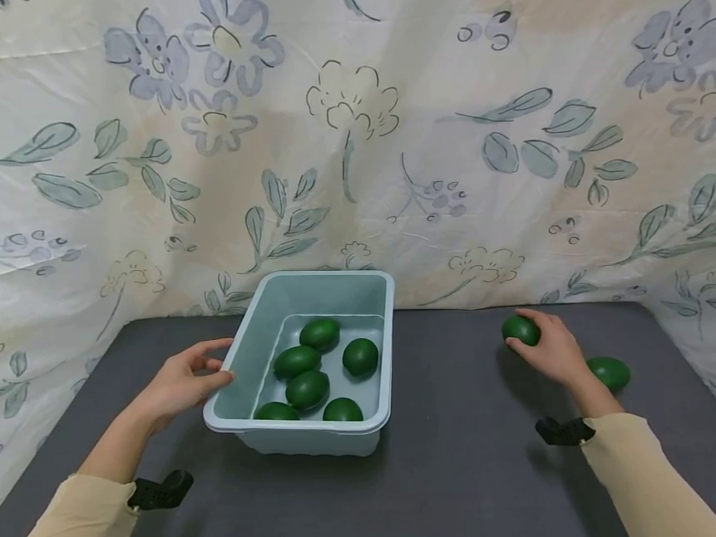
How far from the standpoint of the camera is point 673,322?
0.647 m

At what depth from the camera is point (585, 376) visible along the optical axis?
0.453 meters

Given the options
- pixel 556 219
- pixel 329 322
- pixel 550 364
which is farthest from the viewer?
pixel 329 322

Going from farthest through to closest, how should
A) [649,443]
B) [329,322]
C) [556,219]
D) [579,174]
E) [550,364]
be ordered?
1. [329,322]
2. [556,219]
3. [579,174]
4. [550,364]
5. [649,443]

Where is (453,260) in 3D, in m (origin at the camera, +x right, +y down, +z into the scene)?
(0.161, -0.015, 0.643)

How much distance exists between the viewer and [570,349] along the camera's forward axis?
0.481m

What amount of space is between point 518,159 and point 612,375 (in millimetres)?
380

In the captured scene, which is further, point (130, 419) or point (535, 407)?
point (535, 407)

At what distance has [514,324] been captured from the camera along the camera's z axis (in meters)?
0.579

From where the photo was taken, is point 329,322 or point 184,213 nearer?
point 184,213

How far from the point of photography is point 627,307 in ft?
2.365

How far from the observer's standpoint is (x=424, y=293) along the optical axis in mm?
701

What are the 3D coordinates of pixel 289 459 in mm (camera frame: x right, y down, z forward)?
(-93, 293, 542)

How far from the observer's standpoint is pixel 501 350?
648 mm

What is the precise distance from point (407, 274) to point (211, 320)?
1.335ft

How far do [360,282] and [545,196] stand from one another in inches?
12.21

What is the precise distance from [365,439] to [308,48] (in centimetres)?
53.5

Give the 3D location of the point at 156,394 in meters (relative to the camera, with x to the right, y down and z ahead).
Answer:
(-0.209, 0.146, 0.419)

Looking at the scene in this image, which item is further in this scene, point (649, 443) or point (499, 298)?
point (499, 298)

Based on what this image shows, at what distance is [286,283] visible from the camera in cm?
64.9

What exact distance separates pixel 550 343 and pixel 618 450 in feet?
0.510

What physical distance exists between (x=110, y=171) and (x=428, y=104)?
41.6 cm

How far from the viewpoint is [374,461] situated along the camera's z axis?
0.528 meters
